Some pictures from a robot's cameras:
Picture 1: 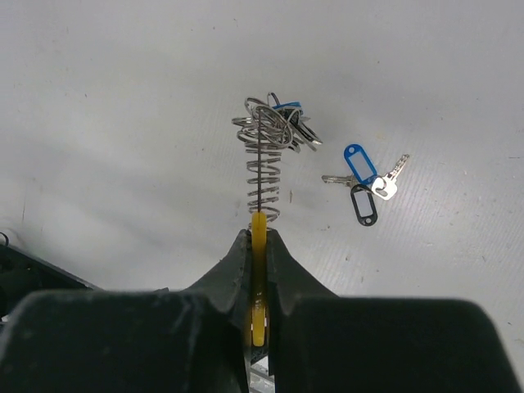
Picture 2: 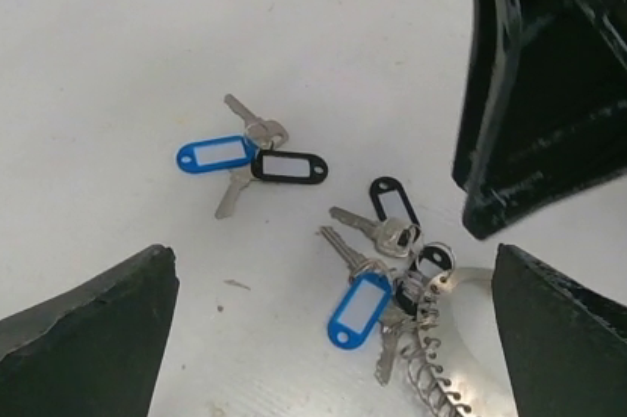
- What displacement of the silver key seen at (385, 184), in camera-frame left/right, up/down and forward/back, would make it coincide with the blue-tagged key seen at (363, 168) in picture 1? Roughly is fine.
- Left: 1 inch, up: 1 inch, forward: 0 inches.
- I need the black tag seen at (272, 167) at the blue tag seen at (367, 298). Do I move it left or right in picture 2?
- Right.
